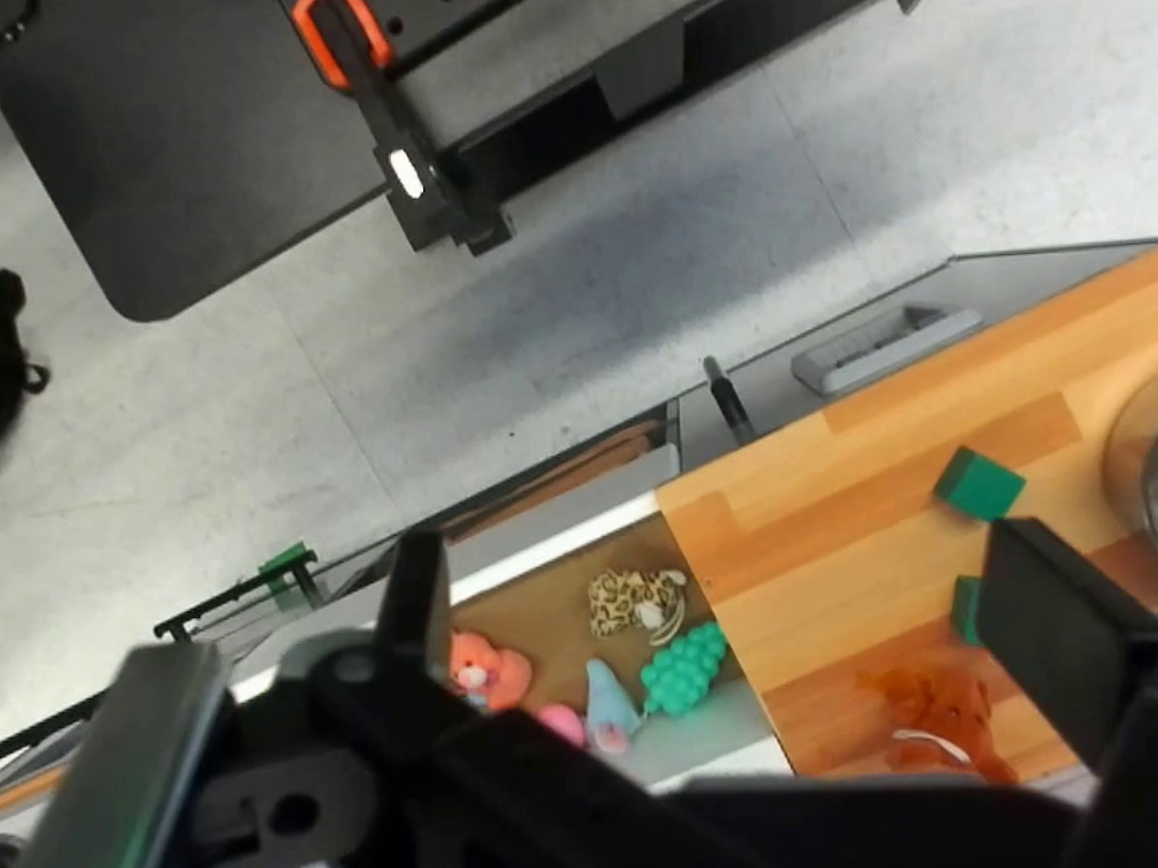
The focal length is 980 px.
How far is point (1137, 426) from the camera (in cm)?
51.1
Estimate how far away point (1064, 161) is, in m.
1.005
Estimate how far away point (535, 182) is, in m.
1.097
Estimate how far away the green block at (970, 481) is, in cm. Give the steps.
Real size ~ 4.0 cm
Endpoints: (946, 468), (1012, 505)
Size in pixels = sqrt((1012 - 946)**2 + (505 - 468)**2) = 76 px
Depth = focal length * real size / size in pixels = 980 * 4.0 / 76 = 51.6 cm
